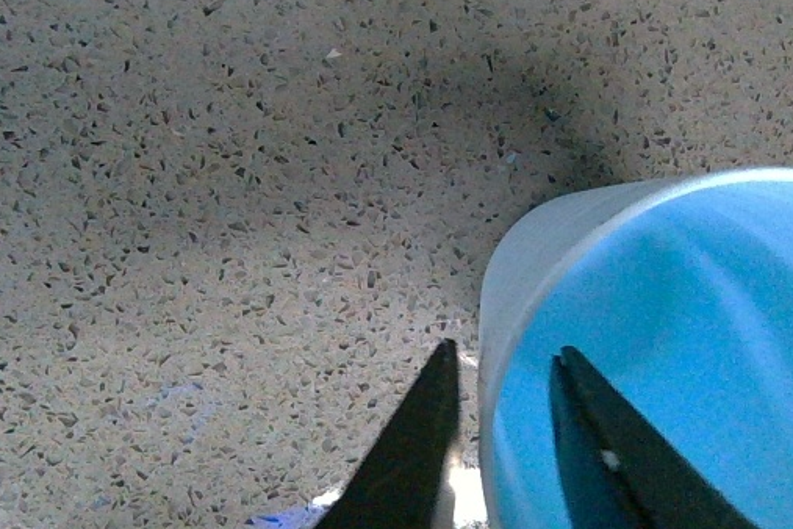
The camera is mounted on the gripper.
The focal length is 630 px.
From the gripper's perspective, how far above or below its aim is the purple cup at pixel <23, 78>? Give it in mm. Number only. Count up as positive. no purple cup in this image
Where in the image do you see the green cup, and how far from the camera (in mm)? not in frame
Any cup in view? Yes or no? yes
